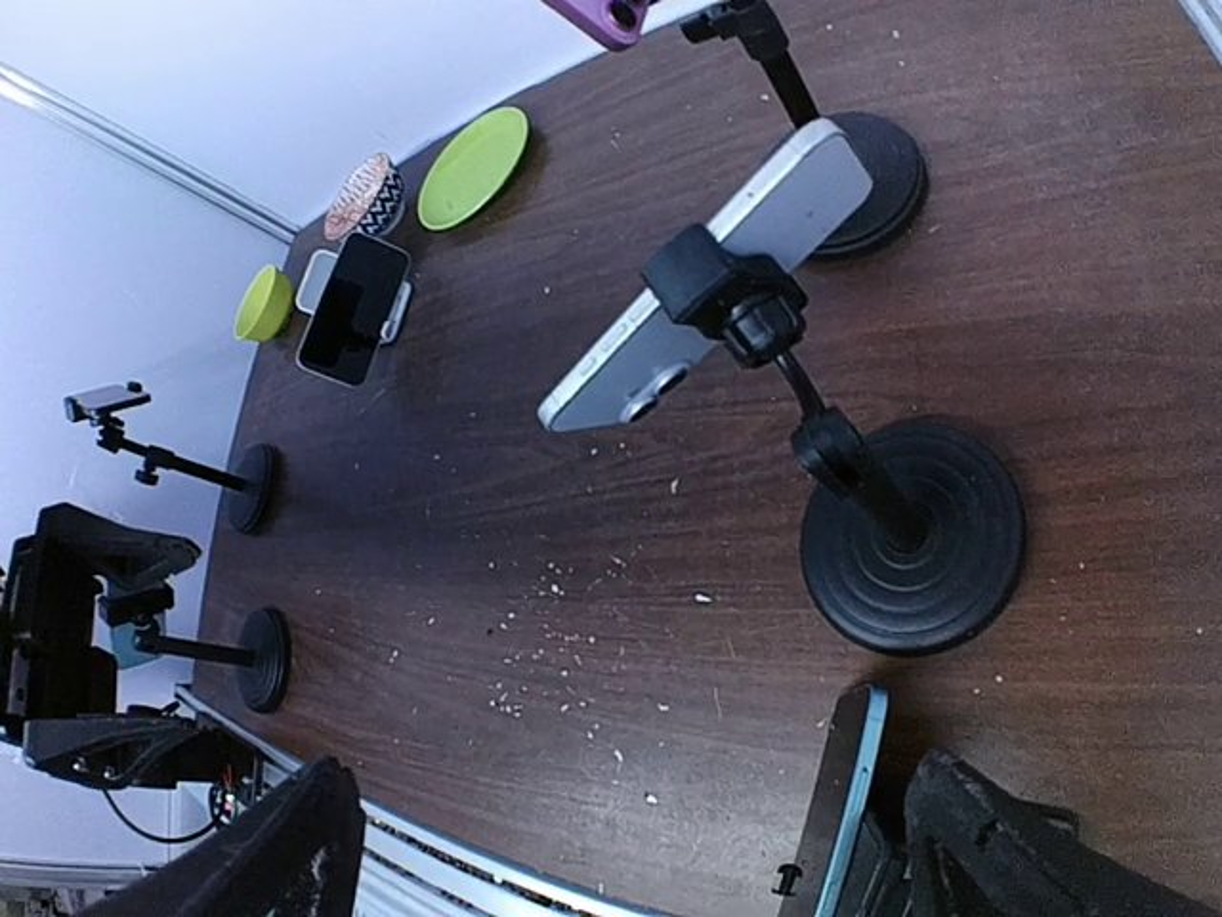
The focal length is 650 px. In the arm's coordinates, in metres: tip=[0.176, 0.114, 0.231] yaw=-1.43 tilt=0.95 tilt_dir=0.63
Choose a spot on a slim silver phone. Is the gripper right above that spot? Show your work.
Slim silver phone: pixel (812, 182)
Spot straight below the gripper: (867, 730)
Offset right in the picture ≈ 0.031 m, ignoring height (the point only appears left of the landing spot because of the viewpoint)
Offset up in the picture ≈ 0.164 m
Picture right, in the arm's axes = (cos(yaw), sin(yaw)) = (cos(-1.43), sin(-1.43)) = (0.140, -0.990)
Picture up, in the arm's axes = (-sin(yaw), cos(yaw)) = (0.990, 0.140)
Move = offset right × picture right + offset up × picture up = 0.031 × (0.140, -0.990) + 0.164 × (0.990, 0.140) = (0.167, -0.008) m
Target = tip + move = (0.176, 0.114) + (0.167, -0.008) = (0.343, 0.106) m
Length of the move = √(0.167² + (-0.008)²) = 0.167 m
Lined up (within 0.02 m)? 0.167 ≥ 0.02, so no
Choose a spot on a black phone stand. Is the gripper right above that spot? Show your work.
Black phone stand: pixel (913, 530)
Spot straight below the gripper: (867, 730)
Offset right in the picture ≈ 0.023 m
Offset up in the picture ≈ 0.081 m
Picture right, in the arm's axes = (cos(yaw), sin(yaw)) = (cos(-1.43), sin(-1.43)) = (0.140, -0.990)
Picture up, in the arm's axes = (-sin(yaw), cos(yaw)) = (0.990, 0.140)
Move = offset right × picture right + offset up × picture up = 0.023 × (0.140, -0.990) + 0.081 × (0.990, 0.140) = (0.083, -0.011) m
Target = tip + move = (0.176, 0.114) + (0.083, -0.011) = (0.259, 0.103) m
Length of the move = √(0.083² + (-0.011)²) = 0.084 m
Lined up (within 0.02 m)? 0.084 ≥ 0.02, so no
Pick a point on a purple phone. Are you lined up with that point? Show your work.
Purple phone: pixel (613, 23)
Spot straight below the gripper: (867, 730)
Offset right in the picture ≈ -0.020 m
Offset up in the picture ≈ 0.261 m
Picture right, in the arm's axes = (cos(yaw), sin(yaw)) = (cos(-1.43), sin(-1.43)) = (0.140, -0.990)
Picture up, in the arm's axes = (-sin(yaw), cos(yaw)) = (0.990, 0.140)
Move = offset right × picture right + offset up × picture up = -0.020 × (0.140, -0.990) + 0.261 × (0.990, 0.140) = (0.256, 0.056) m
Target = tip + move = (0.176, 0.114) + (0.256, 0.056) = (0.432, 0.170) m
Length of the move = √(0.256² + 0.056²) = 0.262 m
Lined up (within 0.02 m)? 0.262 ≥ 0.02, so no
